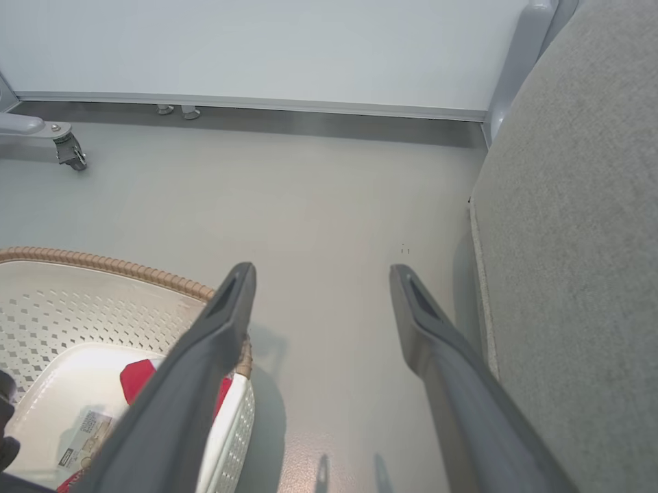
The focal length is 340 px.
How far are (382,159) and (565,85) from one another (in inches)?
15.50

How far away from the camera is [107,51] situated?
22.03 inches

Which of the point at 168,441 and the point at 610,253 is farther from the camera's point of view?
the point at 610,253

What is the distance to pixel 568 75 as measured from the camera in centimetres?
21.6

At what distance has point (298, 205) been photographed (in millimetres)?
533

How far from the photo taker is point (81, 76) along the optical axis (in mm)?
603

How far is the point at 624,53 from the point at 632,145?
65mm

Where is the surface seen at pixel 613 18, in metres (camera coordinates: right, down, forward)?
(0.170, -0.137, 0.199)

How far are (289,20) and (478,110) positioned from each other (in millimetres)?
332

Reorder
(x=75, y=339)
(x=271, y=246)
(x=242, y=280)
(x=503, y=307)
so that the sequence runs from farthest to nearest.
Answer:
(x=271, y=246) → (x=75, y=339) → (x=503, y=307) → (x=242, y=280)

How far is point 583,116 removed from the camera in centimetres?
19.2

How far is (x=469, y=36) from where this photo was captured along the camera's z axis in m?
0.481

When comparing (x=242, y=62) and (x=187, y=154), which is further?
(x=187, y=154)

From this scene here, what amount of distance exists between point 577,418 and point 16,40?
3.031 ft

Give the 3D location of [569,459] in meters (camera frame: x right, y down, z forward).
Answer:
(0.109, 0.096, 0.152)

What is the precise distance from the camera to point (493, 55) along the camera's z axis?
495 mm

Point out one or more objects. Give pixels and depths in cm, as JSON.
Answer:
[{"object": "grey seat", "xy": [626, 239], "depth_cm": 14.5}]

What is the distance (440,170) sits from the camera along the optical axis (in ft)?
1.900
